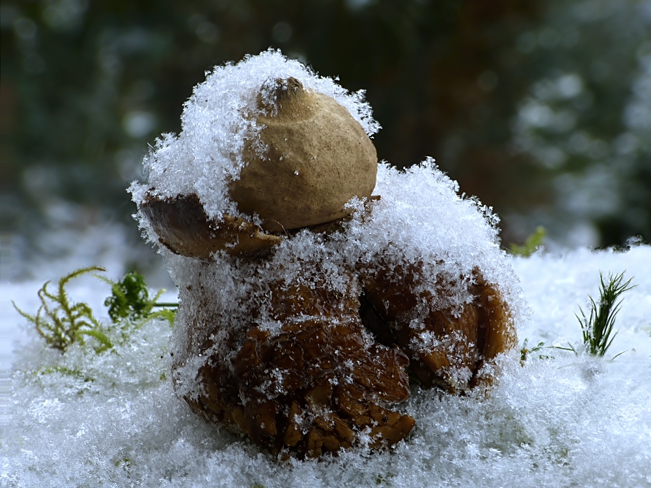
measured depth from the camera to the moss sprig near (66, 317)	18.9 cm.
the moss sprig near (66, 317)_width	1.6 cm.
